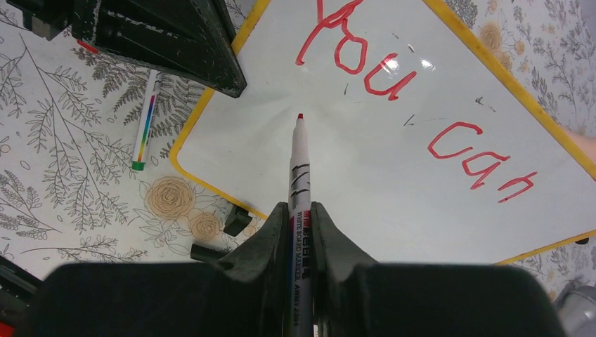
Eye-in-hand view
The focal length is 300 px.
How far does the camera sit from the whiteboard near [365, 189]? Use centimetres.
23.4 centimeters
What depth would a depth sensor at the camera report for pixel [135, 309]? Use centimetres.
3.1 centimeters
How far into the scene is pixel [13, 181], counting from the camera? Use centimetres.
22.8 centimeters
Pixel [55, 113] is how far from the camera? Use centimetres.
23.3 centimeters
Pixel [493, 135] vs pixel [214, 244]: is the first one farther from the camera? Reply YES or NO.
NO
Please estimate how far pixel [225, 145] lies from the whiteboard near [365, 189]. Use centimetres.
11.1 centimeters
